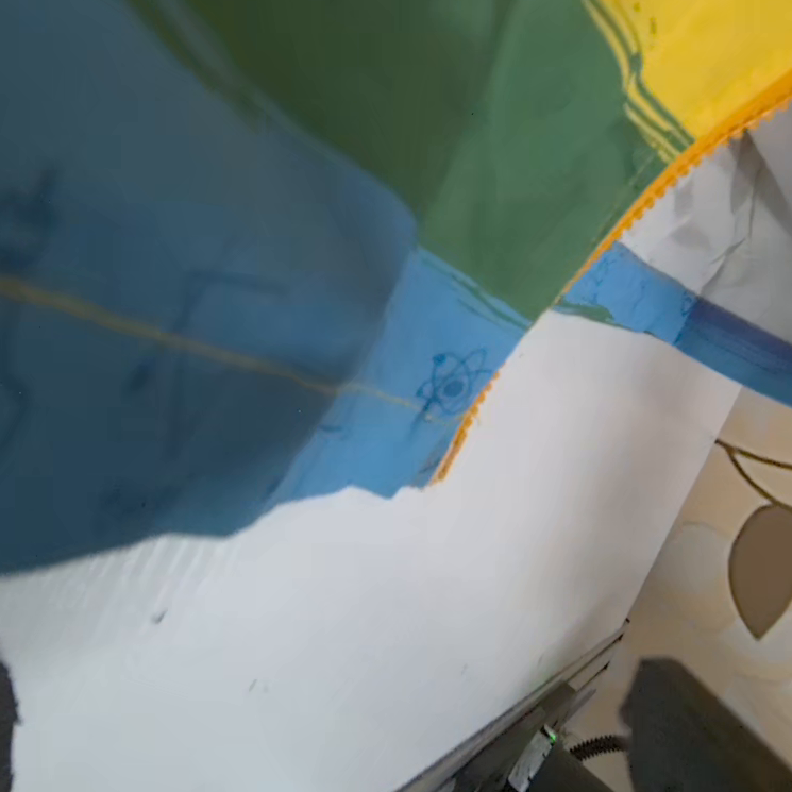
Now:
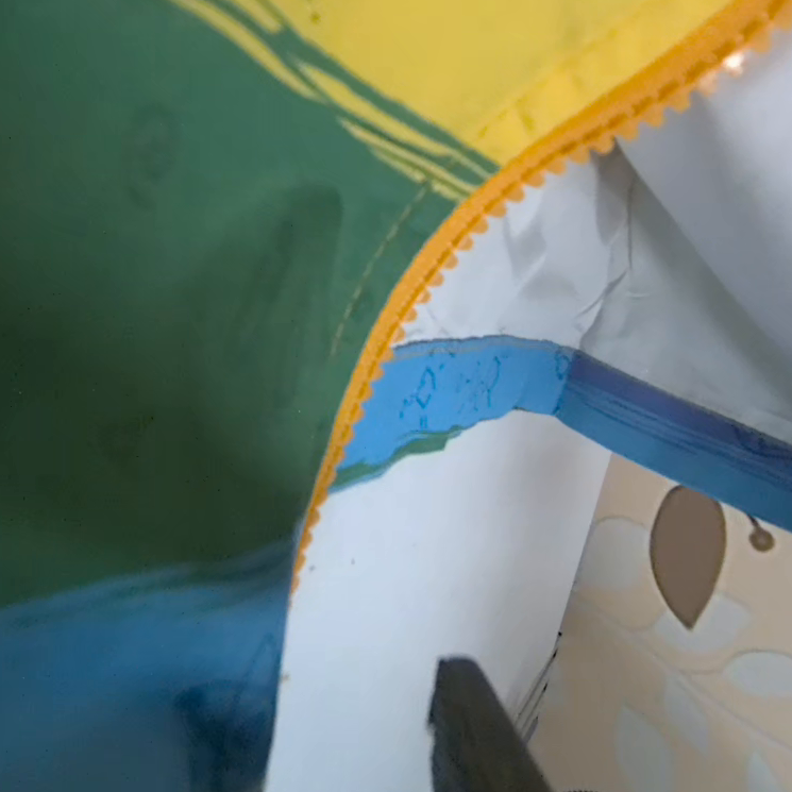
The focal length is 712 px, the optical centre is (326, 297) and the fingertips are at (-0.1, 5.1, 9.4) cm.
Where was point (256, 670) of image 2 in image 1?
[472, 360]
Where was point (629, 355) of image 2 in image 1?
[742, 301]
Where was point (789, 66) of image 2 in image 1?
out of view
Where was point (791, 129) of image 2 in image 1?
out of view
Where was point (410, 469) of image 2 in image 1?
[582, 331]
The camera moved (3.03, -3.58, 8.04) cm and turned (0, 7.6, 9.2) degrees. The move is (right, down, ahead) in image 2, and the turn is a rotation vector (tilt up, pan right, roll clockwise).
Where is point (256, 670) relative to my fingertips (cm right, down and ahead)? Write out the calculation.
In image 1: (472, 360)
Lens distortion: small
Without the rotation = (472, 360) rotated by (0, -7.6, -9.2) degrees = (384, 343)
Shift in y = 343 - 670 = -327 px
Pixels from centre = 343 - 297 = 46 px
Depth = (focal length × move down - pixels from centre × move ahead) / shift = (712 × (-3.58) - 46 × 8.04) / (-327) = (-2548.96 - 369.84) / (-327) = -2918.8 / (-327) = 8.9 cm
Right of the camera ≈ -0.9 cm
Down from the camera ≈ 4.4 cm
From the fingertips = (right, down, depth) - fingertips = (-0.9, 4.4, 8.9) - (-0.1, 5.1, 9.4) = (-0.8, -0.7, -0.5) cm
Would the fingertips close on that exact spot? yes
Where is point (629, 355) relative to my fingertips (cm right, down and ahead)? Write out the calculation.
In image 1: (742, 301)
Lens distortion: small
Without the rotation = (742, 301) rotated by (0, -7.6, -9.2) degrees = (620, 246)
Shift in y = 246 - 355 = -109 px
Pixels from centre = 246 - 297 = -51 px
Depth = (focal length × move down - pixels from centre × move ahead) / shift = (712 × (-3.58) - (-51) × 8.04) / (-109) = (-2548.96 - (-410.04)) / (-109) = -2138.92 / (-109) = 19.6 cm
Right of the camera = (x - centre x) × depth / focal length = (629 - 326) × 19.6 / 712 = 8.3 cm
Down from the camera = (y - centre y) × depth / focal length = (355 - 297) × 19.6 / 712 = 1.6 cm
From the fingertips = (right, down, depth) - fingertips = (8.3, 1.6, 19.6) - (-0.1, 5.1, 9.4) = (8.4, -3.5, 10.2) cm
Would the fingertips close on that exact spot? no
